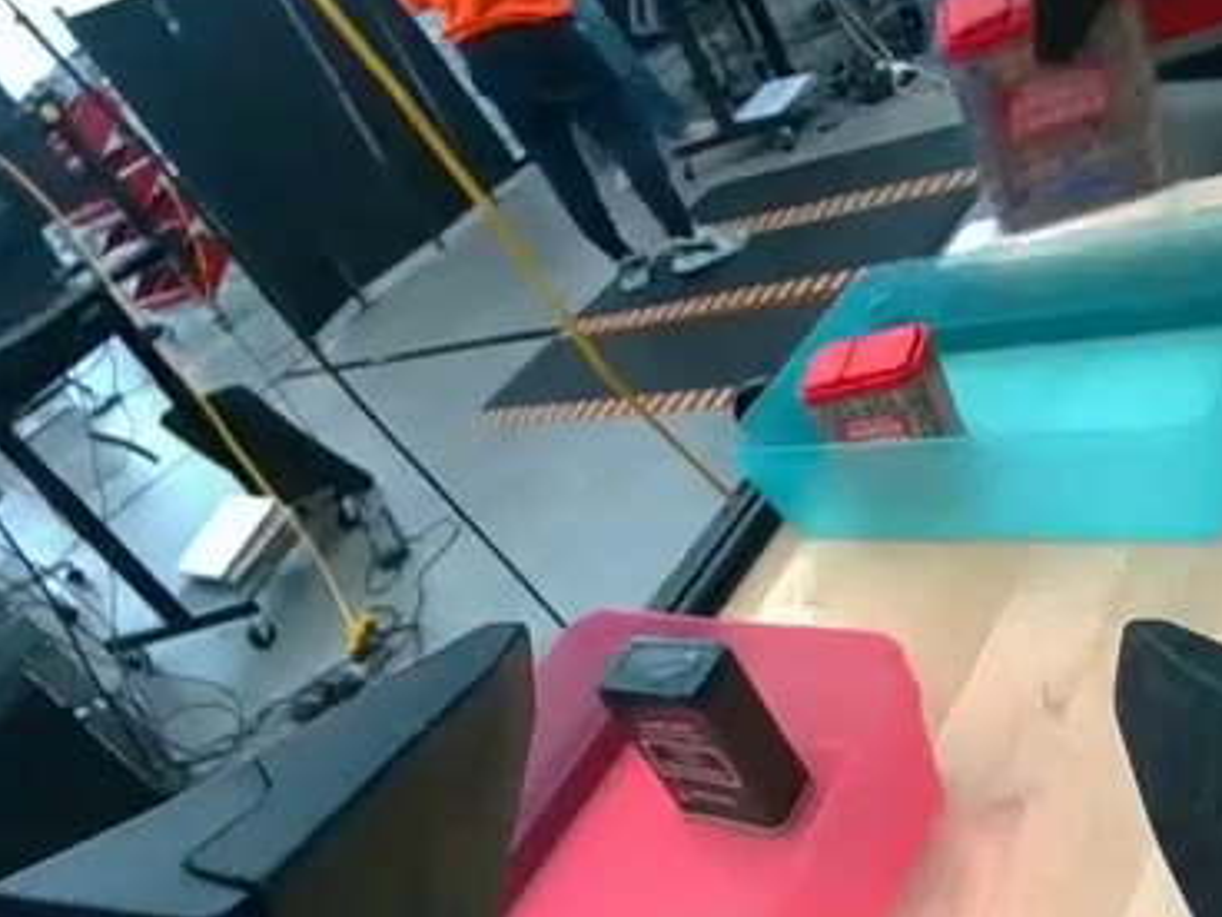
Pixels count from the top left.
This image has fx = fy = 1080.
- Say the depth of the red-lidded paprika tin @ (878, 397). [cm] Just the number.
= 54
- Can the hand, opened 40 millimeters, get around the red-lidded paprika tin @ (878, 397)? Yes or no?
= No
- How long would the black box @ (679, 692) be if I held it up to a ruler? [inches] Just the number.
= 4
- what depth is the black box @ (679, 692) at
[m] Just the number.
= 0.40
